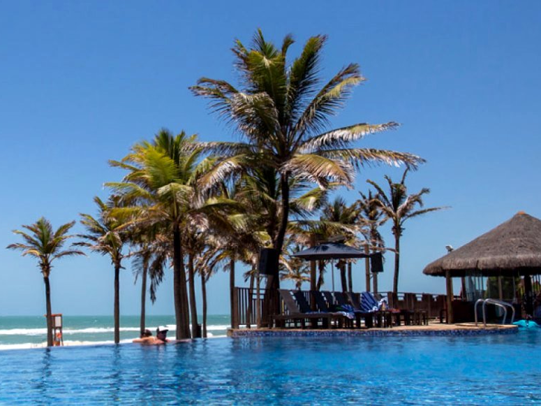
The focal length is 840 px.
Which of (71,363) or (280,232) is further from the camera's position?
(280,232)

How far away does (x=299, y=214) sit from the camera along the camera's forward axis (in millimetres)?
22576

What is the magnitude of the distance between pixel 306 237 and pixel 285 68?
460 inches

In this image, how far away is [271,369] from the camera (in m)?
11.2

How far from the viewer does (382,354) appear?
13105 millimetres

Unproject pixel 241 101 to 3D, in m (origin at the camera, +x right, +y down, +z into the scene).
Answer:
(-0.62, -2.14, 17.74)

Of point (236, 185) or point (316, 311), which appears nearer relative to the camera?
point (316, 311)

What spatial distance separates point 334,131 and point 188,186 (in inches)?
149

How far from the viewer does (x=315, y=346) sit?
14.8m

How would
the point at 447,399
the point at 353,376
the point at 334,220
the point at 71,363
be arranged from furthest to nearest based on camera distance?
1. the point at 334,220
2. the point at 71,363
3. the point at 353,376
4. the point at 447,399

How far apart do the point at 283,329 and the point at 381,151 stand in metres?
4.42

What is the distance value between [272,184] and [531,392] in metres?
14.0

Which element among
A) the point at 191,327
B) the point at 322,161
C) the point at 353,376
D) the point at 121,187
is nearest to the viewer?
the point at 353,376

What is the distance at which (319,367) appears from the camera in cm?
1135

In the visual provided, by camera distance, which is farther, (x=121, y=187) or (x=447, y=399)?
(x=121, y=187)

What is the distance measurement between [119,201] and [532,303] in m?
11.5

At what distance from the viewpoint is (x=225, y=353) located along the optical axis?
14089 millimetres

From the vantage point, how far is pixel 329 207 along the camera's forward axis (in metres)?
33.5

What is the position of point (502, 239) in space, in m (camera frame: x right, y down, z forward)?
(5.95, 0.94, 22.85)

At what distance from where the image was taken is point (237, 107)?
1775 centimetres

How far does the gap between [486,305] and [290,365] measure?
10.9 m

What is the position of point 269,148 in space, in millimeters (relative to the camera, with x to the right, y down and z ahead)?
(-36, -1190, 18433)

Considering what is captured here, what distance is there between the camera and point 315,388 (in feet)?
30.1
